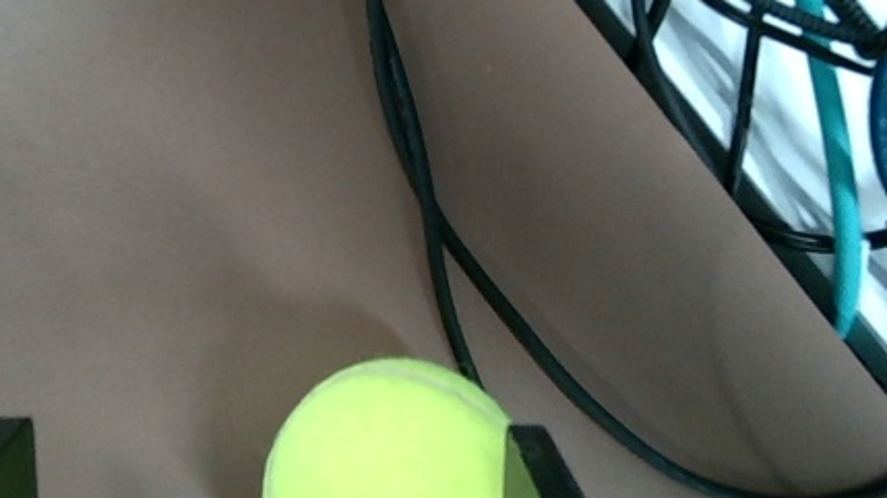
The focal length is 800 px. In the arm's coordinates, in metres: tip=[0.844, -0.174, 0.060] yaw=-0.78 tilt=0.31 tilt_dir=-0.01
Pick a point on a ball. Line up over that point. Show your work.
Ball: pixel (385, 496)
Spot straight below the gripper: (240, 387)
Error right in the image ≈ 0.023 m
Error up in the image ≈ -0.013 m
Image right, in the arm's axes = (cos(yaw), sin(yaw)) = (cos(-0.78), sin(-0.78)) = (0.711, -0.703)
Image up, in the arm's axes = (-sin(yaw), cos(yaw)) = (0.703, 0.711)
Move = error right × image right + error up × image up = 0.023 × (0.711, -0.703) + (-0.013) × (0.703, 0.711) = (0.007, -0.025) m
New position = tip + move = (0.844, -0.174) + (0.007, -0.025) = (0.851, -0.199) m
Length of the move = √(0.007² + (-0.025)²) = 0.026 m
Already lined up (within 0.02 m)? 0.026 ≥ 0.02, so no
